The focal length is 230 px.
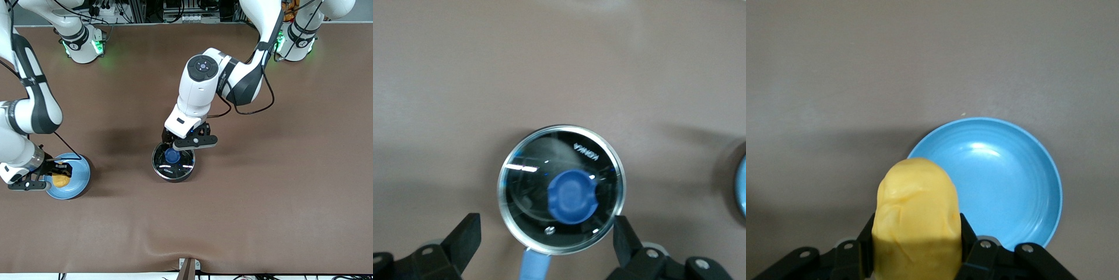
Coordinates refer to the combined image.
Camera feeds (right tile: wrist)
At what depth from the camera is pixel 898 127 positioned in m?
0.294

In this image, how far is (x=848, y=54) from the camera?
29.3 centimetres

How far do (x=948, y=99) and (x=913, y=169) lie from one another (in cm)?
17.0

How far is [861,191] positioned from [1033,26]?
30.4cm

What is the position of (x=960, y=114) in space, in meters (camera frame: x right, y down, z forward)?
(0.034, -0.033, 0.286)

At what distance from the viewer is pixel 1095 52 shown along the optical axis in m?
0.268

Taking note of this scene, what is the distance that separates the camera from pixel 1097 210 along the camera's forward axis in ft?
0.917

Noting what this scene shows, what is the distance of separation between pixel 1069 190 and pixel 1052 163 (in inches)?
2.23

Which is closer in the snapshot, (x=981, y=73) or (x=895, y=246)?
(x=895, y=246)

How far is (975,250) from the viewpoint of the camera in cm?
10.8

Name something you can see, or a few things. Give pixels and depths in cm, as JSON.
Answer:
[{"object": "plate", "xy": [1005, 181], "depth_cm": 28.0}, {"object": "potato", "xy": [916, 222], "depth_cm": 12.1}]

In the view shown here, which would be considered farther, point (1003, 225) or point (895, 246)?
point (1003, 225)

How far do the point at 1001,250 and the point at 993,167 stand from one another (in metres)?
0.170

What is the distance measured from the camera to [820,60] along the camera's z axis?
0.297m

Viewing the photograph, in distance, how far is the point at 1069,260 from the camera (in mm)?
286

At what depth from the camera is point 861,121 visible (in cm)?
29.8

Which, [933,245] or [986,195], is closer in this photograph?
[933,245]

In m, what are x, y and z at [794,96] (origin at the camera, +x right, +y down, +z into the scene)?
(-0.189, -0.061, 0.303)
